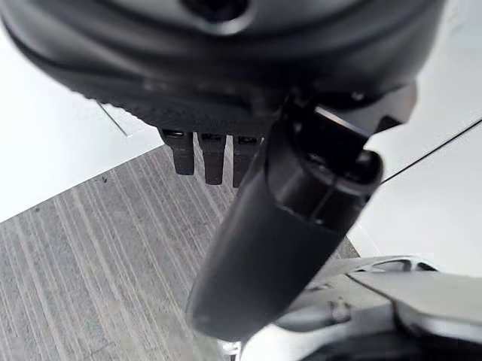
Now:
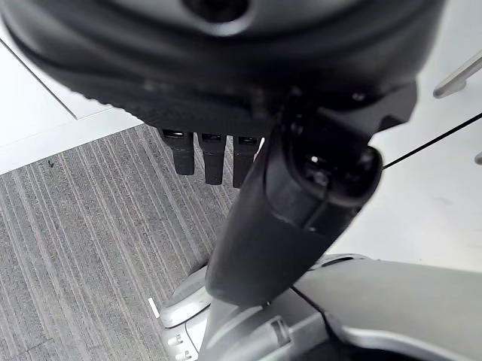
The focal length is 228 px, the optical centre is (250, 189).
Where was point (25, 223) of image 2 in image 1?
[85, 235]
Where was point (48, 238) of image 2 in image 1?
[106, 247]
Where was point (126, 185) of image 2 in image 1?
[171, 194]
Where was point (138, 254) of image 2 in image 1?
[187, 258]
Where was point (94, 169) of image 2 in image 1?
[142, 181]
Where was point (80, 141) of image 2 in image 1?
[129, 157]
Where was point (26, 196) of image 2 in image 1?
[84, 210]
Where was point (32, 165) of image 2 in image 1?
[88, 182]
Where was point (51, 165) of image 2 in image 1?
[105, 180]
